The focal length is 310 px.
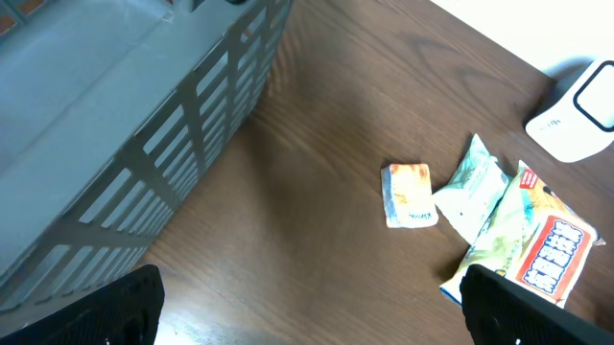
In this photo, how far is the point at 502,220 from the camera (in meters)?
0.374

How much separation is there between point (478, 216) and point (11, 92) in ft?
1.704

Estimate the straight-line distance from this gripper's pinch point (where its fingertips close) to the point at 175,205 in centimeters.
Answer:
21.6

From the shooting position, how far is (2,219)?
0.075 meters

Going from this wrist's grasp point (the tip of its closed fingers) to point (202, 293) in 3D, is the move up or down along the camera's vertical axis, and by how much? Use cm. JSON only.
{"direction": "down", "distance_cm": 8.8}

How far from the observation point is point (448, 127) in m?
0.437

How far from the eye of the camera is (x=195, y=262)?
31.9 cm

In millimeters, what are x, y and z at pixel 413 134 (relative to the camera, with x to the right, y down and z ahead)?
(141, -52, 420)

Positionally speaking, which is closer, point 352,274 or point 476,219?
point 352,274

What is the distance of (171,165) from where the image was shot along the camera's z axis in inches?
6.99

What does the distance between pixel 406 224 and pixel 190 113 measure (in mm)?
280

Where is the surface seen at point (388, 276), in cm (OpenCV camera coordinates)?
(9.1, 11.9, 35.9)

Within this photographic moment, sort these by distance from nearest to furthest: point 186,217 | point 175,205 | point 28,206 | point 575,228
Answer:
point 28,206 < point 175,205 < point 186,217 < point 575,228

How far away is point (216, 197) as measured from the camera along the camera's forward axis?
342mm

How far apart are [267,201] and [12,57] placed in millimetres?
296

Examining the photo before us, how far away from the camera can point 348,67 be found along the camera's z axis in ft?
1.404

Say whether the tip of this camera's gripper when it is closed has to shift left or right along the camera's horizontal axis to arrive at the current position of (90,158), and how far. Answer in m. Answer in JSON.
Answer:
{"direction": "left", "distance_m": 0.057}

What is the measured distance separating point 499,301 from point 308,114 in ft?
1.114

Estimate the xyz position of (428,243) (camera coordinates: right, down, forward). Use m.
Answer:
(0.146, 0.087, 0.381)

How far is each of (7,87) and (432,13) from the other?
55.5 cm

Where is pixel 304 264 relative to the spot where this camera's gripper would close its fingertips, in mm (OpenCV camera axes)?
(-4, 67, 247)

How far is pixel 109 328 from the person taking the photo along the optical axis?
0.073 metres

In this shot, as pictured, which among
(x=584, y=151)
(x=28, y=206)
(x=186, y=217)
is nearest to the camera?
(x=28, y=206)

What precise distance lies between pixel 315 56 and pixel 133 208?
329 millimetres

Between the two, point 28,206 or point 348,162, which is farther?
point 348,162

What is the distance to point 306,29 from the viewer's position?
0.431 meters
